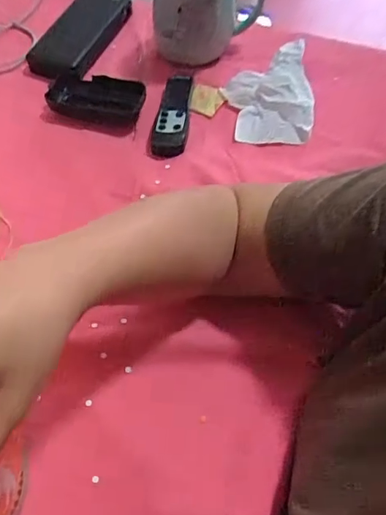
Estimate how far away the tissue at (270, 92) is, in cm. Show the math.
Opposite edges: (292, 40), (292, 145)
Physical size across the view ≈ 11.1 cm
Apparent size = 145 - 40 = 105 px
Focal length ≈ 460 px
Depth = focal length * physical size / apparent size = 460 * 11.1 / 105 = 48.6 cm
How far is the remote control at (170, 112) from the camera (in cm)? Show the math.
Opposite edges: (184, 75), (163, 158)
Physical size across the view ≈ 9.2 cm
Apparent size = sqrt((184 - 163)^2 + (158 - 75)^2) = 86 px
Depth = focal length * physical size / apparent size = 460 * 9.2 / 86 = 49.2 cm
